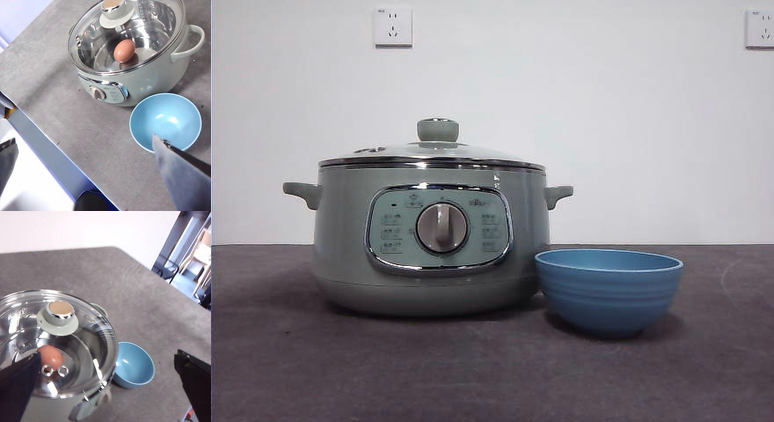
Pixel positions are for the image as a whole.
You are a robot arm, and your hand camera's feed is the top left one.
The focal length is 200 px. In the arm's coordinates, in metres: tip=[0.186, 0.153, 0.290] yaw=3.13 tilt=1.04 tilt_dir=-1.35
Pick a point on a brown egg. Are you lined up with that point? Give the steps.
Brown egg: pixel (124, 50)
Going straight down, the gripper lands at: (144, 209)
Error right in the picture: about 0.018 m, ignoring height (the point only appears left of the landing spot because of the viewpoint)
Error up in the picture: about 0.298 m
Picture right, in the arm's axes = (cos(yaw), sin(yaw)) = (cos(3.13), sin(3.13)) = (-1.000, 0.012)
Picture up, in the arm's axes = (-sin(yaw), cos(yaw)) = (-0.012, -1.000)
Move = error right * picture right + error up * picture up = 0.018 * (-1.000, 0.012) + 0.298 * (-0.012, -1.000) = (-0.022, -0.298) m
Goal = tip + move = (0.186, 0.153) + (-0.022, -0.298) = (0.164, -0.145) m
Distance to move = sqrt((-0.022)^2 + (-0.298)^2) = 0.299 m
Lined up (within 0.02 m)? 0.299 >= 0.02, so no
